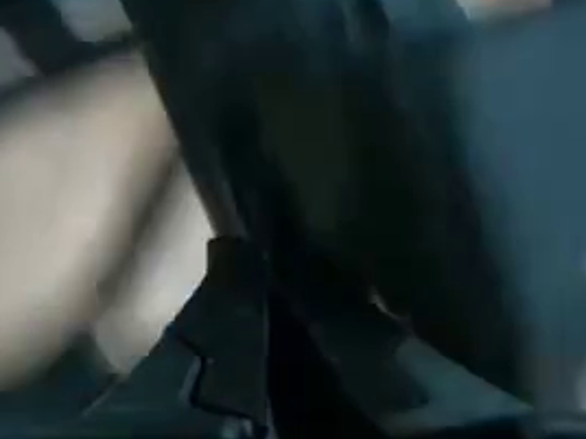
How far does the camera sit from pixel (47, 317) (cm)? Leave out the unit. 32.1
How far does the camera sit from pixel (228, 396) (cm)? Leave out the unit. 6.3
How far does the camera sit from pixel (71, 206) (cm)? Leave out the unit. 39.0
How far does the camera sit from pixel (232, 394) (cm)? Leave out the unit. 6.4
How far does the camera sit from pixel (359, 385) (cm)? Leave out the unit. 6.8
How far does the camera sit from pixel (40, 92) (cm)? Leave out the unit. 51.7
